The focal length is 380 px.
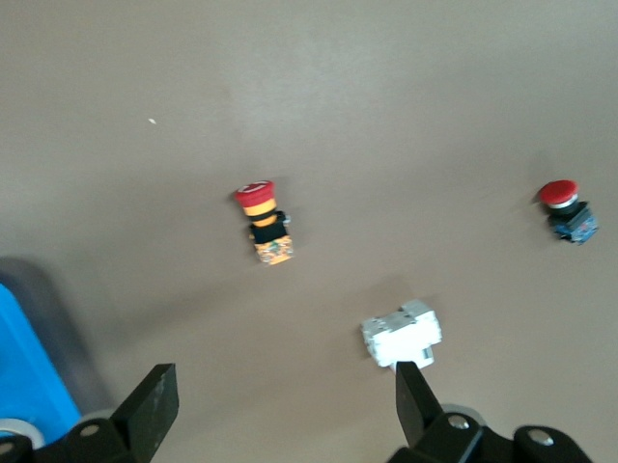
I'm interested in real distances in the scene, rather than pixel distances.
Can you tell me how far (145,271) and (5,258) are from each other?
0.387 feet

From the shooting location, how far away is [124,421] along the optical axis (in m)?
0.112

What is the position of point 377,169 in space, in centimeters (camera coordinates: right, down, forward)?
(7.0, -6.8, 39.8)

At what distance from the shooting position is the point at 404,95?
0.387m

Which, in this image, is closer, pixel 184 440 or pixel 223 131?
pixel 223 131

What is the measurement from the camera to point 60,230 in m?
0.338

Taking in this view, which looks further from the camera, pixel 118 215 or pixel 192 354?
pixel 192 354

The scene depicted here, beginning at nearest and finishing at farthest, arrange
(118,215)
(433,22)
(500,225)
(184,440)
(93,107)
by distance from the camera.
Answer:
(93,107) < (118,215) < (433,22) < (184,440) < (500,225)

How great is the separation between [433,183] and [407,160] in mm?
42

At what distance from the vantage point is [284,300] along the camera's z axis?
408 millimetres

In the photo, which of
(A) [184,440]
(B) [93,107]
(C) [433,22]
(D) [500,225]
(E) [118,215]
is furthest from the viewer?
(D) [500,225]

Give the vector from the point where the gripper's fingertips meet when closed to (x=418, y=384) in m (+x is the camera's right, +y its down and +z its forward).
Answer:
(0.048, -0.008, -0.036)

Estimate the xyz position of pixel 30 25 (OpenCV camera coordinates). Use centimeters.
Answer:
(-22.6, -16.8, 29.9)

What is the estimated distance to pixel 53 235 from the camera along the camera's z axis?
13.31 inches

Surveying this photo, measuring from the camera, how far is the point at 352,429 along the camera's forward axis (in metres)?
0.471

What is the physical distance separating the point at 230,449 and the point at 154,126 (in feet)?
1.202

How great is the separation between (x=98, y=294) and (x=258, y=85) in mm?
253

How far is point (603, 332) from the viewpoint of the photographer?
538 millimetres

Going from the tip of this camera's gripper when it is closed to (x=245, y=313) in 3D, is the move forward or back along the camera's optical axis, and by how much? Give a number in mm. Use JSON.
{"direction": "forward", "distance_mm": 236}

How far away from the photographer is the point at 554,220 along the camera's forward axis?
45.7 cm

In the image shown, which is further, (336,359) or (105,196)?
(336,359)

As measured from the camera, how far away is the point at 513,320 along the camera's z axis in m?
0.492

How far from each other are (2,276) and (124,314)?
0.356 ft

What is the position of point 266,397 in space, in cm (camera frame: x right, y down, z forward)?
(-5.2, 19.1, 43.0)

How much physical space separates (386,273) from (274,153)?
0.609 ft

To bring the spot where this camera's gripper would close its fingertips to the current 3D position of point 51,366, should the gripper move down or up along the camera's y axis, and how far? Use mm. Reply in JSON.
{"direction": "down", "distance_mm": 61}

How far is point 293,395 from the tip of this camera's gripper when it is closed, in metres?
0.305
